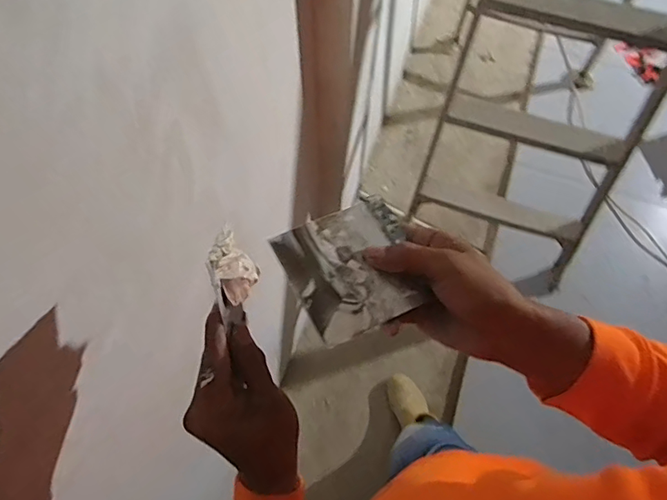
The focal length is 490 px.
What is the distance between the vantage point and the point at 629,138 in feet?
3.772

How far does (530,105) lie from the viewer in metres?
1.897

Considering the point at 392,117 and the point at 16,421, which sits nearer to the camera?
the point at 16,421

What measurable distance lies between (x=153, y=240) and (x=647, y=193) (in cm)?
188.4

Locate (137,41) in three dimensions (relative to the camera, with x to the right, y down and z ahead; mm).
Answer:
(-129, -138, 324)

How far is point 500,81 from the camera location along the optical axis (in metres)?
1.956

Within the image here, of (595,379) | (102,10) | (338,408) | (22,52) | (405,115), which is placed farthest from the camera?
(405,115)

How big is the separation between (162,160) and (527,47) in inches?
76.26

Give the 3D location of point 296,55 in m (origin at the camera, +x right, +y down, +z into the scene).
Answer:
(-0.046, -0.245, 0.612)

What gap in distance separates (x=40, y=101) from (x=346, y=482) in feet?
4.269

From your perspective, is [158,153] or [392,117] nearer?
[158,153]

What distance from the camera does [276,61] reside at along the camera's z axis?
1.850 ft

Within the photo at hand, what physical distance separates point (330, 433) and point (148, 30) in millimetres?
1344

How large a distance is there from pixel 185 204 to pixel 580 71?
6.393 feet

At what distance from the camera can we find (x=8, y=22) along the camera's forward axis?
0.234m

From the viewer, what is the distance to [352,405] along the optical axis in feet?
4.968

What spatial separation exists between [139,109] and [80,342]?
0.607 feet

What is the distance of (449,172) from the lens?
1.811 meters

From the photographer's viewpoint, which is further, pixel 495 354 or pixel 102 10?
pixel 495 354

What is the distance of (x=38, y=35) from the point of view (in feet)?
0.823

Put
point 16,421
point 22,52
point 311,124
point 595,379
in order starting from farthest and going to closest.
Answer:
point 311,124, point 595,379, point 16,421, point 22,52

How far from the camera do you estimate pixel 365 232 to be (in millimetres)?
392

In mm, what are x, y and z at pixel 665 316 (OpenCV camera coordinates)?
(1150, 231, 1660)
